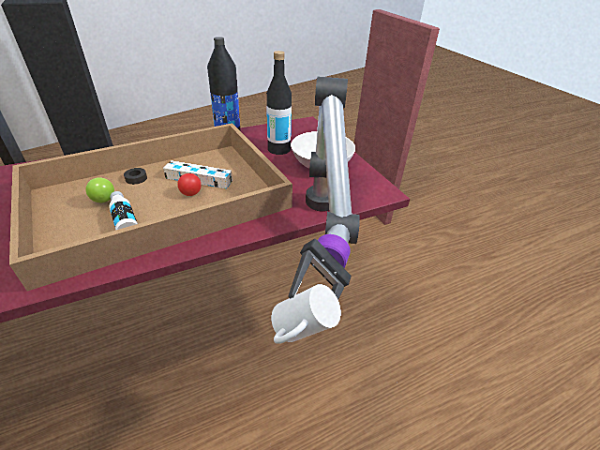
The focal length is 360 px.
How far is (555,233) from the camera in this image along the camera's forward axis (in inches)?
85.70

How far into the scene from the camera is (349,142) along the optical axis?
1141 millimetres

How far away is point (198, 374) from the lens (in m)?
1.422

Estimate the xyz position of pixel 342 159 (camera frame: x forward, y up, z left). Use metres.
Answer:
(0.793, 0.142, -0.093)

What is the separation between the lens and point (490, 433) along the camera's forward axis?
4.244ft

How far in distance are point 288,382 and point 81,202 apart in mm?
970

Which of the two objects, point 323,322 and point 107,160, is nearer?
point 323,322

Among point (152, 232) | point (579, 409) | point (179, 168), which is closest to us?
point (152, 232)

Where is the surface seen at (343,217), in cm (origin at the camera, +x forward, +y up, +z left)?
(77.1, 1.7, -9.2)

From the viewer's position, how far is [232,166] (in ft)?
3.641

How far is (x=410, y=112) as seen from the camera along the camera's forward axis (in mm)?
1740

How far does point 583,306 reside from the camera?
1758mm

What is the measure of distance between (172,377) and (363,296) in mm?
905

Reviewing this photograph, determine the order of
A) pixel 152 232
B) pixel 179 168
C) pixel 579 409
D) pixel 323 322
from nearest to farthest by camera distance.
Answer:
pixel 323 322 → pixel 152 232 → pixel 179 168 → pixel 579 409

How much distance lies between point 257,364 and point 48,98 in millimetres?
1554

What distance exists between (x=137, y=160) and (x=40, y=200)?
265mm

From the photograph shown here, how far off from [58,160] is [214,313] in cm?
92.1

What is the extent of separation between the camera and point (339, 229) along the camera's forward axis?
0.749 metres

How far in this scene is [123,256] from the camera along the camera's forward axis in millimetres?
786

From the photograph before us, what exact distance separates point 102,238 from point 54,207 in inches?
11.71

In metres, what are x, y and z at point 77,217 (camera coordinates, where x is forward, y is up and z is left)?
(0.894, 0.017, 0.548)
